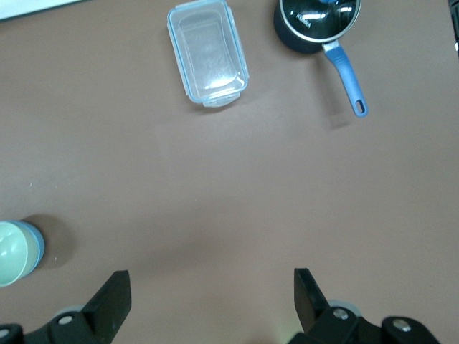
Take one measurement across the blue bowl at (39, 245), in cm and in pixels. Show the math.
True size ≈ 12.0 cm
Edge pixels: (22, 221), (22, 277)
Apparent size = 277 - 221 = 56 px
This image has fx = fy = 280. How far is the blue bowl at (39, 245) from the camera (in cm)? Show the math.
Distance from the camera = focal length · true size / apparent size = 280 · 12.0 / 56 = 60.0 cm
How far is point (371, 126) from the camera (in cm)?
66.7
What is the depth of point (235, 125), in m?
0.66
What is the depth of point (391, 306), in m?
0.70
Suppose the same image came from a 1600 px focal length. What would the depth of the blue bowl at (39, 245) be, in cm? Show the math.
Distance from the camera = focal length · true size / apparent size = 1600 · 12.0 / 56 = 342.9 cm
